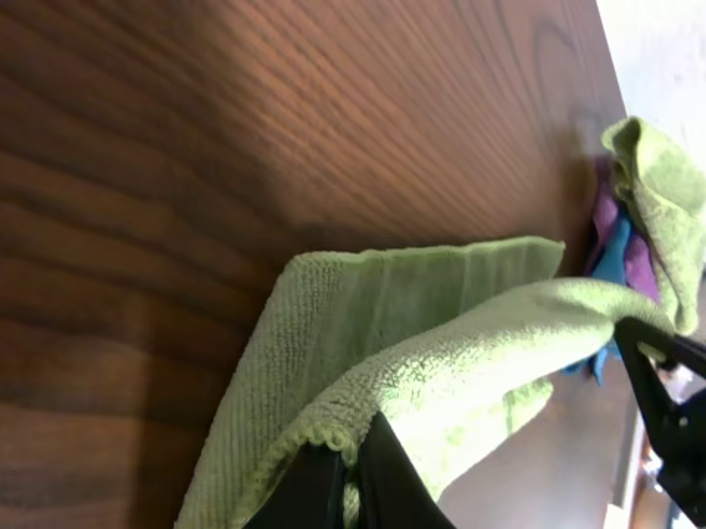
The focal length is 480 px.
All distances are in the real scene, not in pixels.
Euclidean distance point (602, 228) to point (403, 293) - 13 inches
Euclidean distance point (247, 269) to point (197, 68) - 2 inches
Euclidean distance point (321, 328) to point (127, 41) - 4 inches
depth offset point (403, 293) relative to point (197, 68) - 3 inches
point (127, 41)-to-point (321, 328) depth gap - 2 inches
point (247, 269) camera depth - 5 inches
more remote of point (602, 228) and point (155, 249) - Point (602, 228)
